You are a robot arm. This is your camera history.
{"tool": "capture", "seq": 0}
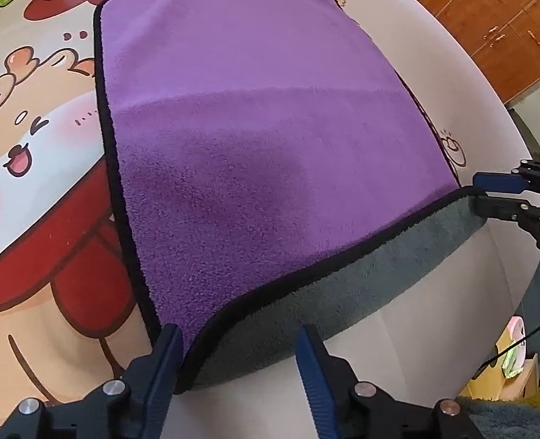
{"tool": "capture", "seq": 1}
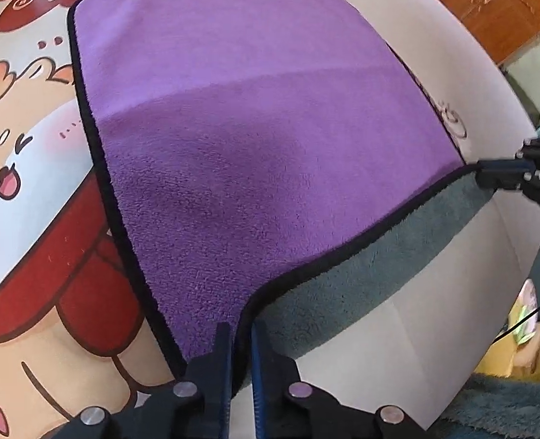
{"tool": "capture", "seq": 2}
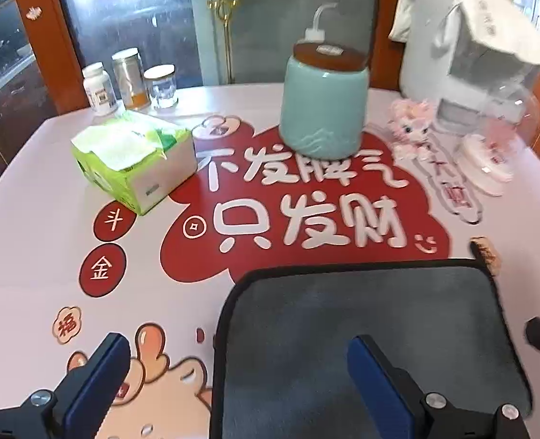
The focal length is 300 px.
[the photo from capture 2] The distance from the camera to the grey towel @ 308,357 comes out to 21.0 cm.
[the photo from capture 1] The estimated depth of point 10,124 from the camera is 13.0 cm.
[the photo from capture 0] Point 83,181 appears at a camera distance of 13.9 cm.
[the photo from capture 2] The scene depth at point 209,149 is 39.5 cm.
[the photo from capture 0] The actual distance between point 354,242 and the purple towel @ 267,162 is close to 7.3 cm.
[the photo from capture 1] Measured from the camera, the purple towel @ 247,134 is 17.0 cm away.
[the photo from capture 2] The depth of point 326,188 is 35.0 cm.
